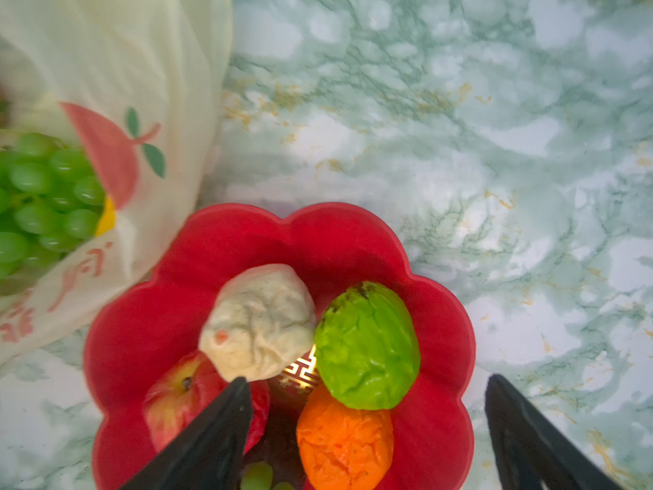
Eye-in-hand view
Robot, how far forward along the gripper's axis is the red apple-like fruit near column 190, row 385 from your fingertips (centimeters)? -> 5 centimeters
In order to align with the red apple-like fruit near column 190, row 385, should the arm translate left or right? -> left
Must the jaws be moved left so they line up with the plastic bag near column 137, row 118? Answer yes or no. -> yes
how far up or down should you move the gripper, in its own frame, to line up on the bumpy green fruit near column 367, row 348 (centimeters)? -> down 4 centimeters
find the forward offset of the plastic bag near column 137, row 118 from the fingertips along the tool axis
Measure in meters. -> 0.08 meters
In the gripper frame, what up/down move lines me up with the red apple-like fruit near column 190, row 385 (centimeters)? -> down 6 centimeters
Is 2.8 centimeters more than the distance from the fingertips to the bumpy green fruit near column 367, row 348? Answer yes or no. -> no
